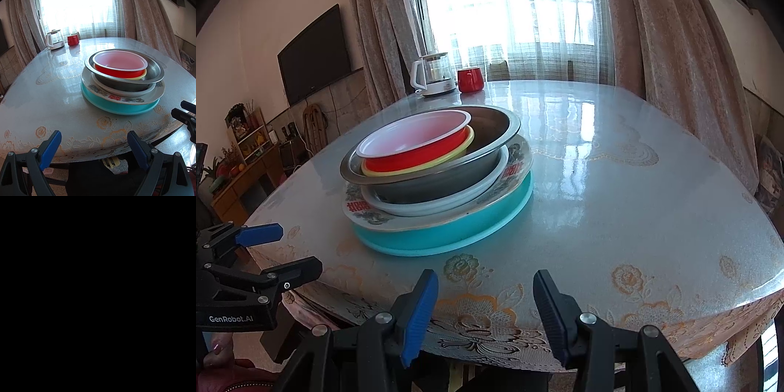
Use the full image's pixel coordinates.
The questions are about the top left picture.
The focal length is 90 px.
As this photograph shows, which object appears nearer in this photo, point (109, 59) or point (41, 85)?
point (109, 59)

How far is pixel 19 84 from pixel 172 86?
1.980 ft

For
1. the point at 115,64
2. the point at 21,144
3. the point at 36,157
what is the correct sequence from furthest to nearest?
the point at 115,64 > the point at 21,144 > the point at 36,157

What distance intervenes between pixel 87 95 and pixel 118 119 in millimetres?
79

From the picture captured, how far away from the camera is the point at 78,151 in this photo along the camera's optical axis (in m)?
0.129

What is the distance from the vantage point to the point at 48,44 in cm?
53.9

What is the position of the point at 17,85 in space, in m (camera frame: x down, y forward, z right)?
(-0.067, 0.296, -0.359)

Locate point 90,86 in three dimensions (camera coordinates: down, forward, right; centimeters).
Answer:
(-2.2, 17.3, -1.4)

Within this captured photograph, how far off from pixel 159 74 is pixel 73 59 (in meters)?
0.355

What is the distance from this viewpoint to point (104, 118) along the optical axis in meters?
0.168

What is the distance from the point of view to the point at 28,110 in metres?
0.191

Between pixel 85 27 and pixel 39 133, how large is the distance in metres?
1.235

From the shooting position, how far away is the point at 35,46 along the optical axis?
79.8 centimetres

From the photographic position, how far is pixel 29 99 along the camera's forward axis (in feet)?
0.718

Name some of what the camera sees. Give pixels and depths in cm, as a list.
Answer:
- steel basin (154, 72): 17.1 cm
- red bowl (119, 72): 14.7 cm
- white shallow dish (126, 92): 15.6 cm
- red mug (73, 40): 58.3 cm
- patterned plate (140, 100): 14.5 cm
- turquoise plate (119, 108): 16.4 cm

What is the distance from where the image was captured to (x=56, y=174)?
584 millimetres

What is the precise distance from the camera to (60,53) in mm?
504

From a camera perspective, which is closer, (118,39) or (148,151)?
(148,151)
